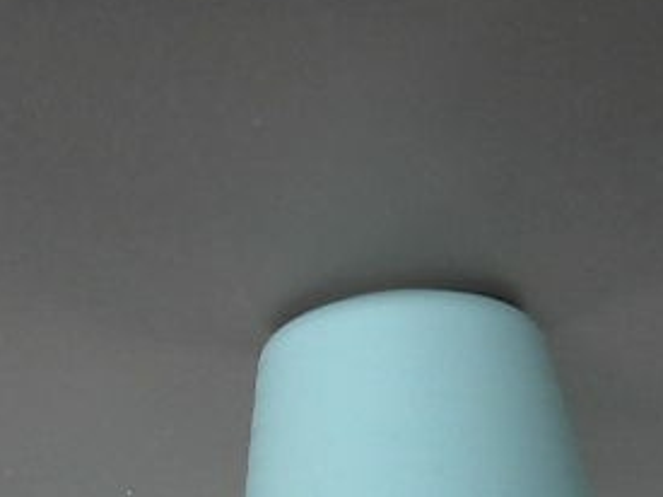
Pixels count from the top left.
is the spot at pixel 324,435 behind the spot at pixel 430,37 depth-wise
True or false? true
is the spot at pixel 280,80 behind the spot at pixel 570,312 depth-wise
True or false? false
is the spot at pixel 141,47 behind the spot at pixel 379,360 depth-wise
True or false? false
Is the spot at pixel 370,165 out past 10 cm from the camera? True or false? true
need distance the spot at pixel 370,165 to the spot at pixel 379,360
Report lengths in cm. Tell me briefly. Close to 4.4 cm.
